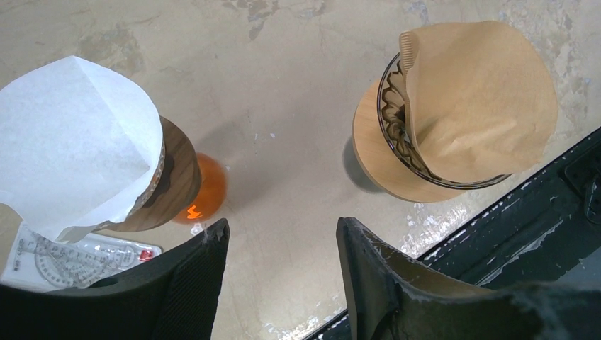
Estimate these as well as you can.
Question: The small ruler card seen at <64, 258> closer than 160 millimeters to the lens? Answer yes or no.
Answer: No.

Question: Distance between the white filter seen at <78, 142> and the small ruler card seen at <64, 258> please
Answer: 242 millimeters.

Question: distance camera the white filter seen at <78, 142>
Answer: 205 millimeters.

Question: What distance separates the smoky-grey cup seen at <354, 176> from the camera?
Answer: 393 millimeters.

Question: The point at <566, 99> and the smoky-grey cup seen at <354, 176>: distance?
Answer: 320 millimeters.

